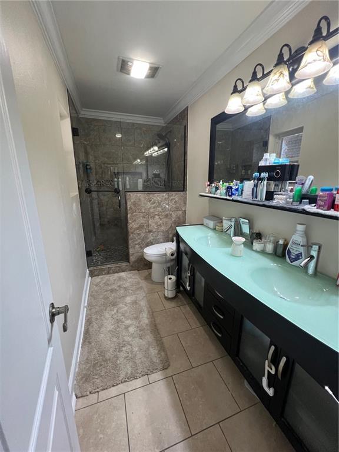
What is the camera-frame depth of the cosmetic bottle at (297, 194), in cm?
112.4
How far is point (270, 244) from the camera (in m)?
1.34
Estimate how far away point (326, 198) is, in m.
0.94
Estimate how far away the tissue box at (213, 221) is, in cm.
201.2
